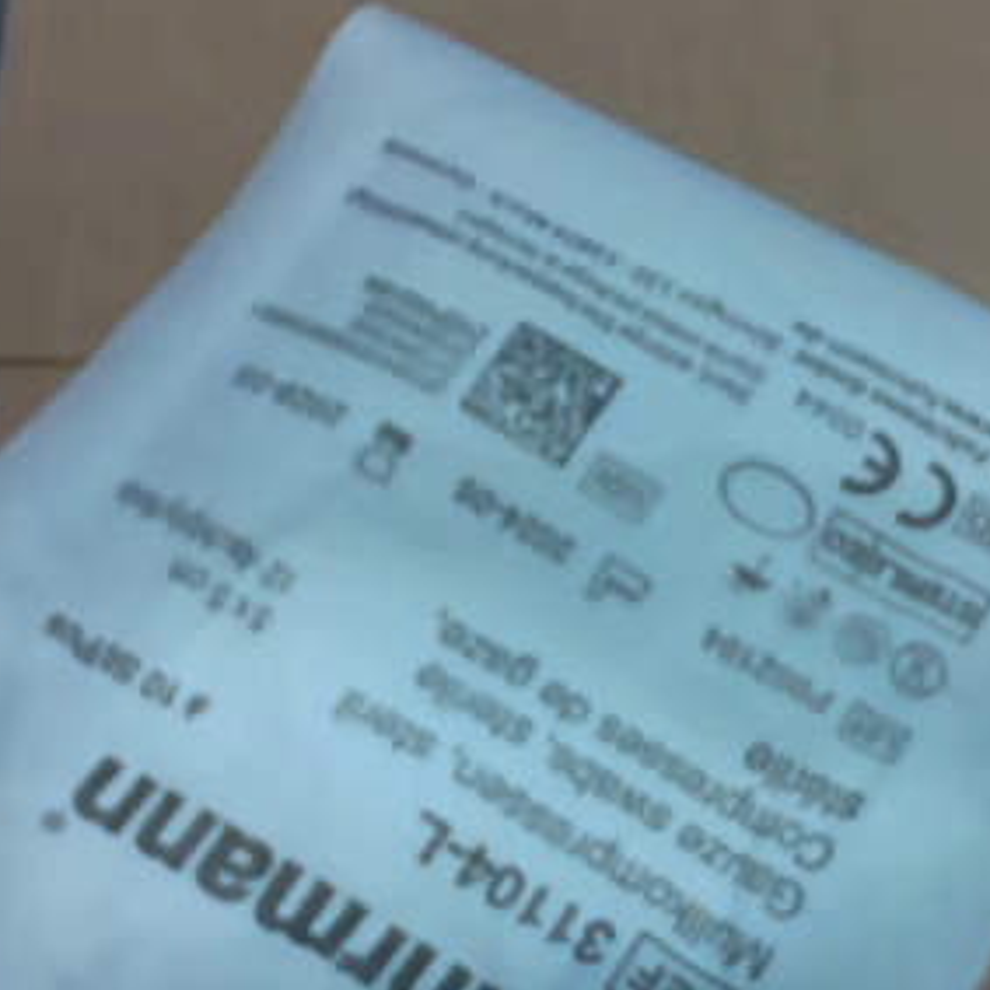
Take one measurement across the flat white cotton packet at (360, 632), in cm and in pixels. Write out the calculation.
True size ≈ 7.1 cm
Endpoints: (20, 435), (977, 989)
Size in pixels = √((977 − 20)² + (989 − 435)²) = 1106 px
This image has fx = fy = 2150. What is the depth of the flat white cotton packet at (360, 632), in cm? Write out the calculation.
Depth = focal length × true size / size in pixels = 2150 × 7.1 / 1106 = 13.8 cm
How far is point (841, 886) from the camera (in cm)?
13.2
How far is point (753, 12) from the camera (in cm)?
19.7
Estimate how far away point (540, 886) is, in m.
0.130
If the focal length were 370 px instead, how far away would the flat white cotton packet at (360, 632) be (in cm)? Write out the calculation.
Depth = focal length × true size / size in pixels = 370 × 7.1 / 1106 = 2.4 cm
